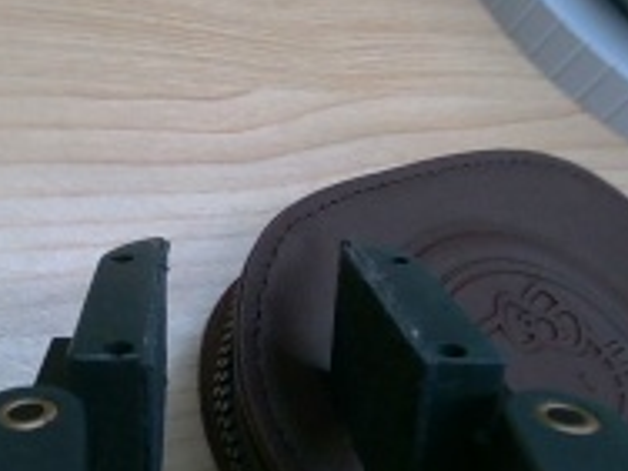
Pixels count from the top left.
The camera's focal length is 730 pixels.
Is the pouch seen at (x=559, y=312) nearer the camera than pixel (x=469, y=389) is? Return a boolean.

false

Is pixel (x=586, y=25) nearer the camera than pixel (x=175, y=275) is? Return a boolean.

false

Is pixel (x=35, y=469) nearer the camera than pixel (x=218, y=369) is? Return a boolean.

true

